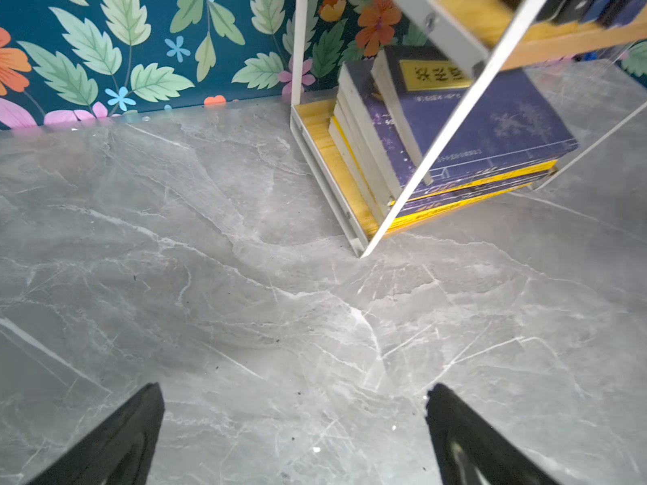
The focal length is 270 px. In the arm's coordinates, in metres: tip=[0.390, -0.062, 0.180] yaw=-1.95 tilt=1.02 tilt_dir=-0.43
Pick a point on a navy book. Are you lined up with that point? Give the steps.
Navy book: pixel (512, 130)
Spot straight below the gripper: (275, 415)
Offset right in the image ≈ 0.222 m
Offset up in the image ≈ 0.224 m
Image right, in the arm's axes = (cos(yaw), sin(yaw)) = (cos(-1.95), sin(-1.95)) = (-0.370, -0.929)
Image up, in the arm's axes = (-sin(yaw), cos(yaw)) = (0.929, -0.370)
Move = offset right × image right + offset up × image up = 0.222 × (-0.370, -0.929) + 0.224 × (0.929, -0.370) = (0.126, -0.289) m
New position = tip + move = (0.390, -0.062) + (0.126, -0.289) = (0.516, -0.351) m
Distance to move = √(0.126² + (-0.289)²) = 0.315 m
Lined up (within 0.02 m)? 0.315 ≥ 0.02, so no
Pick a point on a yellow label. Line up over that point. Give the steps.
Yellow label: pixel (426, 74)
Spot straight below the gripper: (275, 415)
Offset right in the image ≈ 0.132 m
Offset up in the image ≈ 0.265 m
Image right, in the arm's axes = (cos(yaw), sin(yaw)) = (cos(-1.95), sin(-1.95)) = (-0.370, -0.929)
Image up, in the arm's axes = (-sin(yaw), cos(yaw)) = (0.929, -0.370)
Move = offset right × image right + offset up × image up = 0.132 × (-0.370, -0.929) + 0.265 × (0.929, -0.370) = (0.197, -0.221) m
New position = tip + move = (0.390, -0.062) + (0.197, -0.221) = (0.587, -0.283) m
Distance to move = √(0.197² + (-0.221)²) = 0.296 m
Lined up before moving (within 0.02 m)? 0.296 ≥ 0.02, so no
